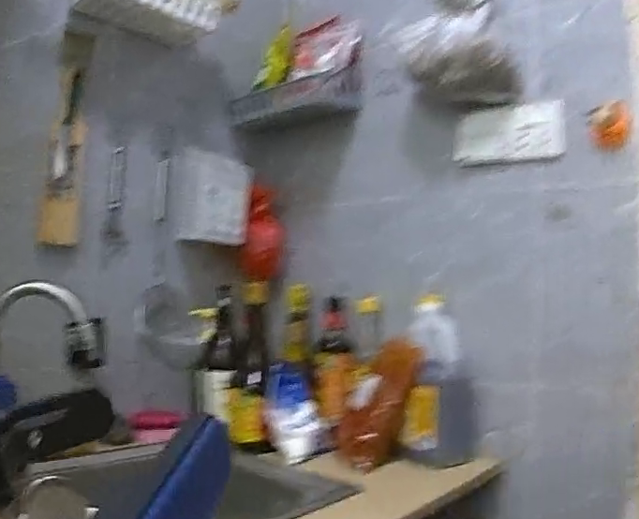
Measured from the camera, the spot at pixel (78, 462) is 0.763 metres away.
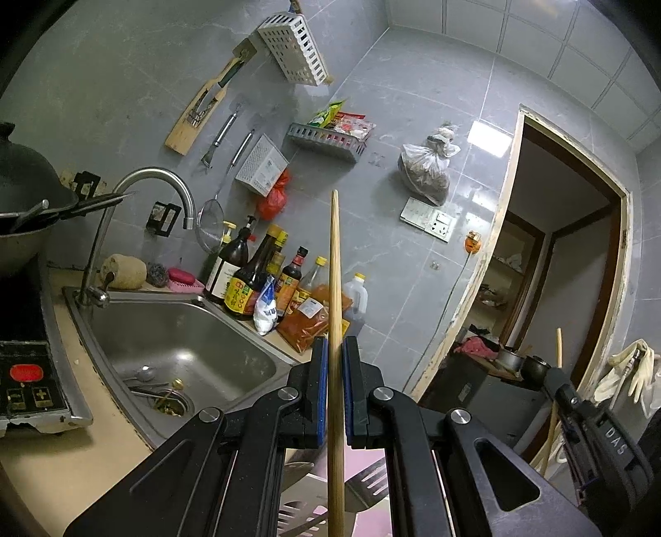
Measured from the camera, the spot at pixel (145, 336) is 0.447 metres away.
